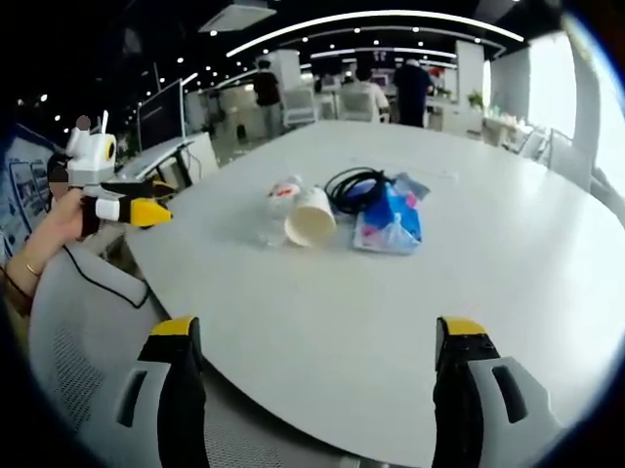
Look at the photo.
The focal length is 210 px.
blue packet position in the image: (391, 222)
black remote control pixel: Not in view
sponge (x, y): Not in the image
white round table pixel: (488, 244)
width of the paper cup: 67 mm
